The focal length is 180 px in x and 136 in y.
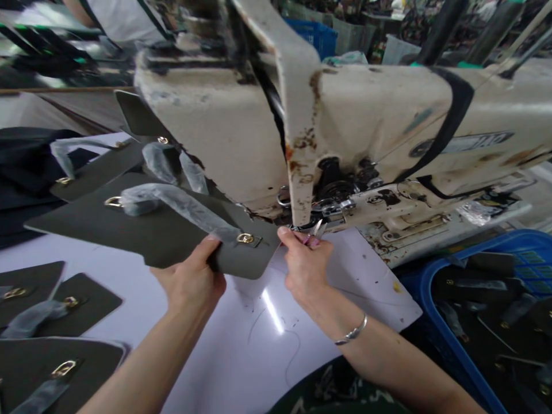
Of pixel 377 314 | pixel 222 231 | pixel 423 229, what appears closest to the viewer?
pixel 222 231

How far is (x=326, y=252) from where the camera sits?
0.250 meters

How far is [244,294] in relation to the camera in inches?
15.10

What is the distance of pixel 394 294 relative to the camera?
0.313 metres

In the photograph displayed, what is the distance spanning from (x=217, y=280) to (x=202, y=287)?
27mm

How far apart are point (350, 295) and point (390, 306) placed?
0.085 m

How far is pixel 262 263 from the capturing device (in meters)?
0.268

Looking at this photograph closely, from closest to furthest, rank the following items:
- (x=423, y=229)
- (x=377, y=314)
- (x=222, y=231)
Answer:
(x=222, y=231) < (x=377, y=314) < (x=423, y=229)

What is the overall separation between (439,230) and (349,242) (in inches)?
10.30

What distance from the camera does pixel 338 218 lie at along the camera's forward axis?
0.293 metres

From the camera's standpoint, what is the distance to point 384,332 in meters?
0.198

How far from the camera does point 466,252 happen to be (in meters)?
0.308

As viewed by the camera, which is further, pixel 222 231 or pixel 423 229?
pixel 423 229

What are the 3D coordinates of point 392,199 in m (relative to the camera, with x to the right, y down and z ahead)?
(0.217, -0.019, 0.296)

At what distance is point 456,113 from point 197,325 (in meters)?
0.374

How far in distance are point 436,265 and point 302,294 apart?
329 mm

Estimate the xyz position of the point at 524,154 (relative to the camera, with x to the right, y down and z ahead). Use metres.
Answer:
(0.302, -0.090, 0.137)

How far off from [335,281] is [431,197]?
294mm

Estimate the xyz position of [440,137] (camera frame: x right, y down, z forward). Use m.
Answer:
(0.116, -0.068, 0.101)

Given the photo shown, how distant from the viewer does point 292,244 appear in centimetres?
25.0

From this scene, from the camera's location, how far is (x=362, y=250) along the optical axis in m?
0.374

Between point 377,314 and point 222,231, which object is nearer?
point 222,231
